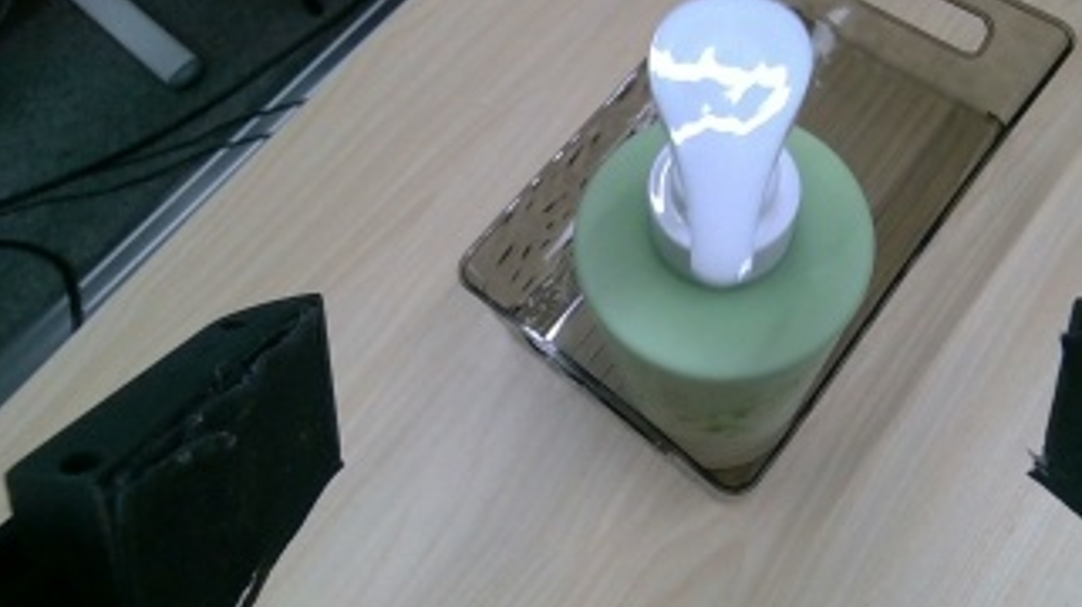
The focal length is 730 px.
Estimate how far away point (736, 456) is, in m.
0.271
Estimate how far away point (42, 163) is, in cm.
125.7
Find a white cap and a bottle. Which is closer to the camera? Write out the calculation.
White cap: at (729, 55), depth ≈ 12.4 cm
Bottle: at (726, 241), depth ≈ 15.0 cm
Depths: 12.4 < 15.0
Closer to the camera: white cap
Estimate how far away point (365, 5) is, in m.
1.295
